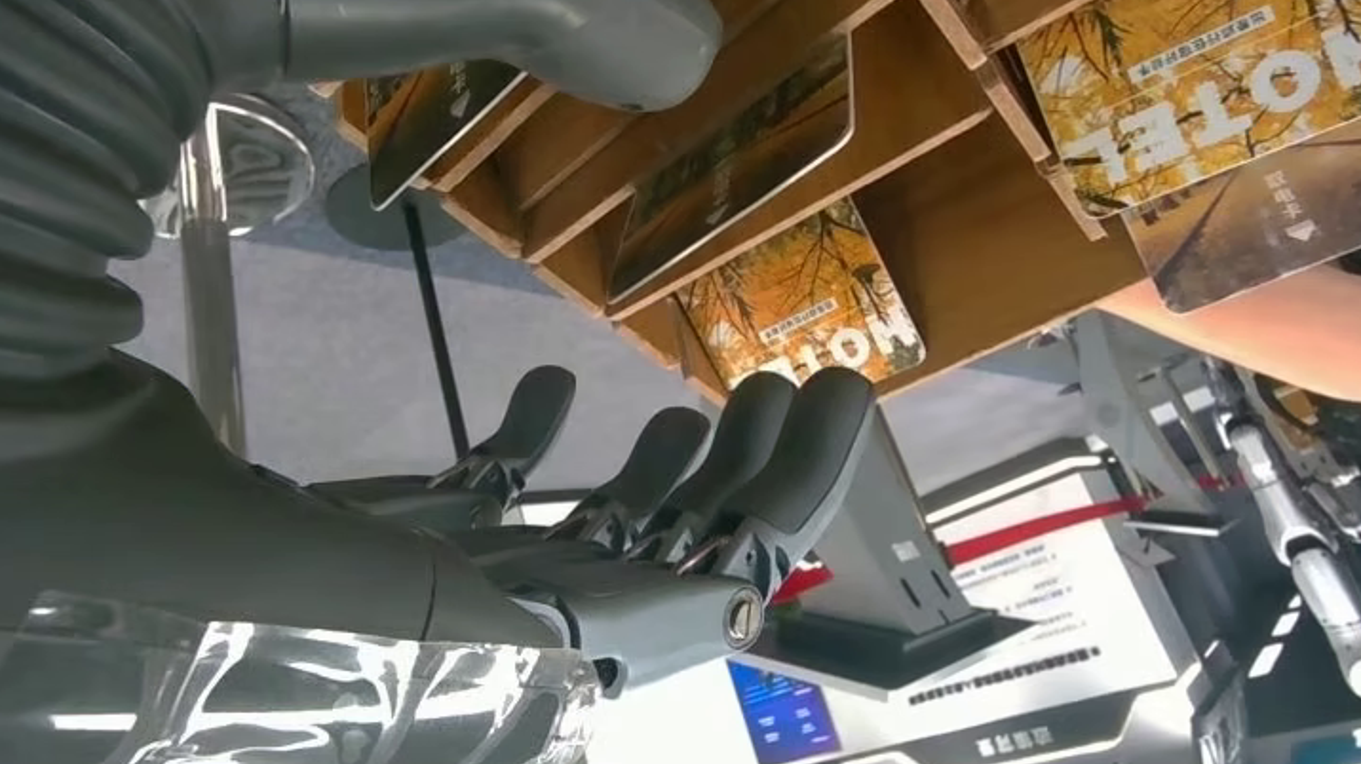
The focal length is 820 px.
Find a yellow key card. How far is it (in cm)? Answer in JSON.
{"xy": [801, 301], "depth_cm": 19.7}
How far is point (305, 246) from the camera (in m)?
1.470
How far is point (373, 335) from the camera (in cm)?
177.6
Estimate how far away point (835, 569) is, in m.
1.273
